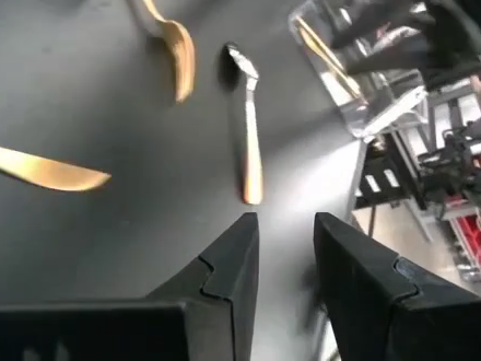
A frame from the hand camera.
The spoon at (251, 146) lies ahead of the gripper tips, along the gripper axis, by 216 mm.
The lateral move that lines the hand up with the spoon at (251, 146) is 14 mm left.
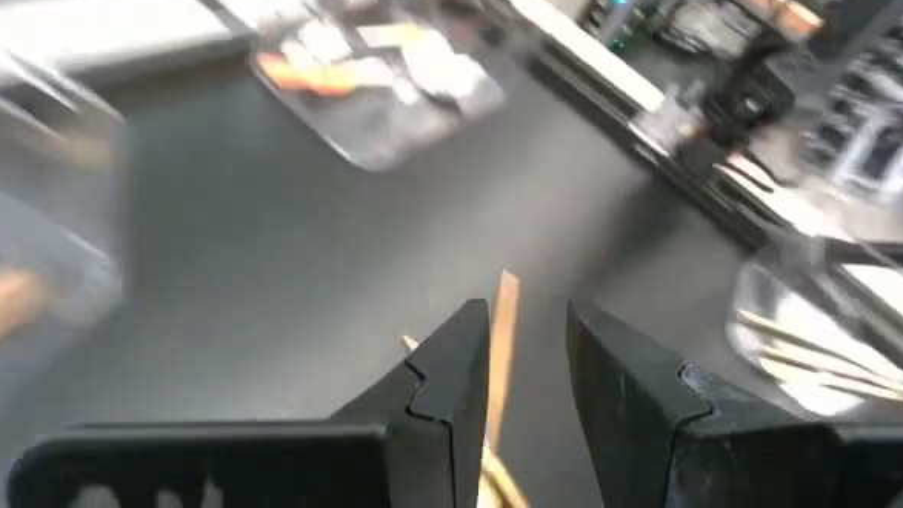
The slim gold knife at (502, 337) lies ahead of the gripper tips, along the gripper axis, by 210 mm.
